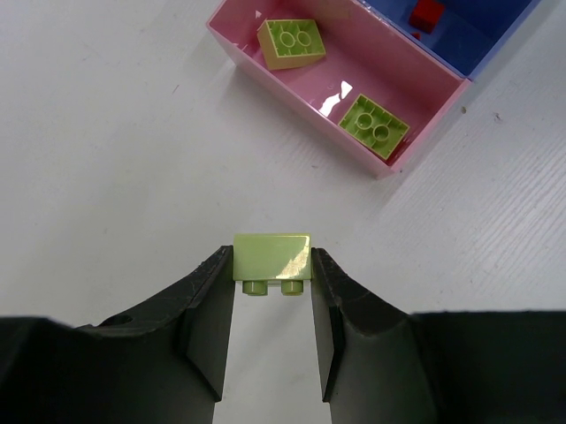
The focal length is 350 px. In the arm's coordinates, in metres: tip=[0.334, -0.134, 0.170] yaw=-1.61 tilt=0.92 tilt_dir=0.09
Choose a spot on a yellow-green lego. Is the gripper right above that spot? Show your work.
Yellow-green lego: at (292, 43)
Spot straight below the gripper: (271, 254)
Offset right in the image: about -0.008 m (as if seen from straight overhead; perspective puts the point's pixel right of the landing spot)
Offset up in the image: about 0.160 m
Image right, in the arm's axes = (cos(yaw), sin(yaw)) = (cos(-1.61), sin(-1.61)) = (-0.039, -0.999)
Image up, in the arm's axes = (-sin(yaw), cos(yaw)) = (0.999, -0.039)
Move = offset right * image right + offset up * image up = -0.008 * (-0.039, -0.999) + 0.160 * (0.999, -0.039) = (0.160, 0.002) m
New position = tip + move = (0.334, -0.134) + (0.160, 0.002) = (0.494, -0.132) m
Length of the move = sqrt(0.160^2 + 0.002^2) = 0.160 m
Lined up (within 0.02 m)? 0.160 >= 0.02, so no
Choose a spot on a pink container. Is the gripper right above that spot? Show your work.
Pink container: at (372, 61)
Spot straight below the gripper: (271, 254)
Offset right in the image: about 0.055 m
Offset up in the image: about 0.144 m
Image right, in the arm's axes = (cos(yaw), sin(yaw)) = (cos(-1.61), sin(-1.61)) = (-0.039, -0.999)
Image up, in the arm's axes = (-sin(yaw), cos(yaw)) = (0.999, -0.039)
Move = offset right * image right + offset up * image up = 0.055 * (-0.039, -0.999) + 0.144 * (0.999, -0.039) = (0.142, -0.061) m
New position = tip + move = (0.334, -0.134) + (0.142, -0.061) = (0.476, -0.195) m
Length of the move = sqrt(0.142^2 + (-0.061)^2) = 0.155 m
Lined up (within 0.02 m)? 0.155 >= 0.02, so no
